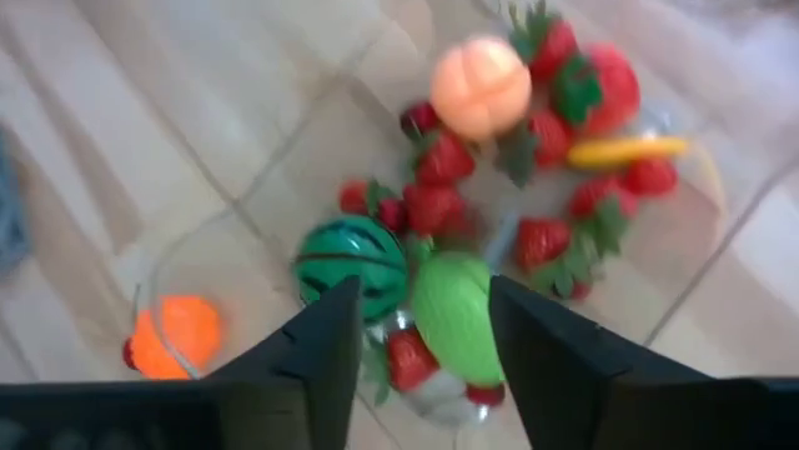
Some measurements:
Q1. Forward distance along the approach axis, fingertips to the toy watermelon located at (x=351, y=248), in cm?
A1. Around 8.6 centimeters.

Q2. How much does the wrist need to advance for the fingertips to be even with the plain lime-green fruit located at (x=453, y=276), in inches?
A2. Around 3.5 inches.

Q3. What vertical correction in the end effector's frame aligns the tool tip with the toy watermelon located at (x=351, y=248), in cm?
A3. 2.5 centimeters down.

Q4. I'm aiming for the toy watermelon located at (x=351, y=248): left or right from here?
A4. Left.

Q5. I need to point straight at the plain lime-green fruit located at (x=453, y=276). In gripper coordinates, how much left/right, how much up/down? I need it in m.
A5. 0.018 meters to the right; 0.043 meters down.

